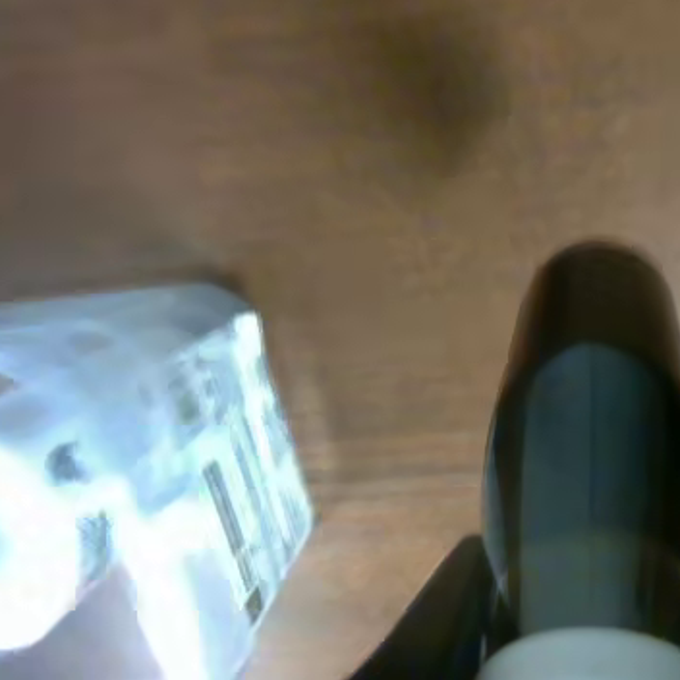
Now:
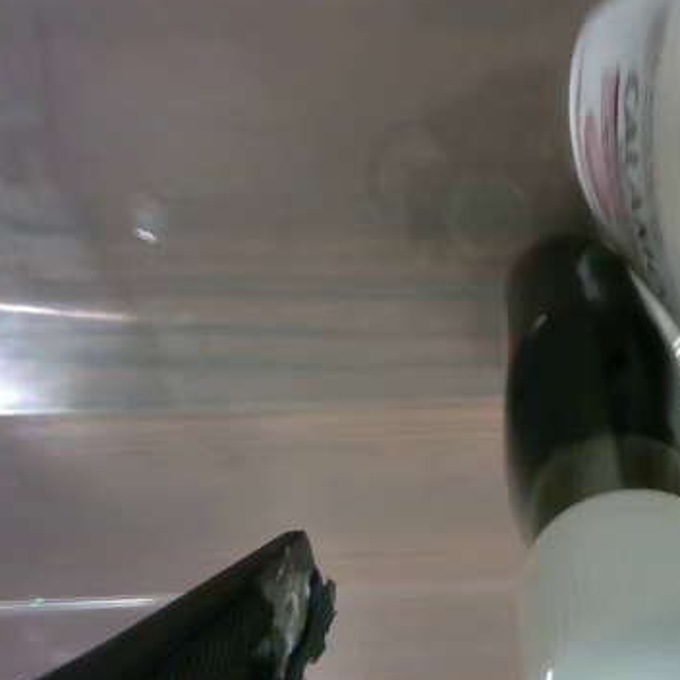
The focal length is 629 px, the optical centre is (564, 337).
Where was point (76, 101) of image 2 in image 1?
out of view
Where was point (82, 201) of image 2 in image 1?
out of view
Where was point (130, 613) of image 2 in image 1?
out of view
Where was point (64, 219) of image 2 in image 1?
out of view
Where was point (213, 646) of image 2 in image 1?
on the gripper
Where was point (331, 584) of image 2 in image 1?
on the gripper
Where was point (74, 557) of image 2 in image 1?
out of view
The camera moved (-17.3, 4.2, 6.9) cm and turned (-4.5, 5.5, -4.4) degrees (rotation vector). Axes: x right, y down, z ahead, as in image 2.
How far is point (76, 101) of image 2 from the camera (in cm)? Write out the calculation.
Same point in image 1: out of view, so can't triangulate
Depth: about 14.6 cm
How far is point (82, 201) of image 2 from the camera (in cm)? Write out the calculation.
Same point in image 1: out of view, so can't triangulate
Depth: about 15.5 cm
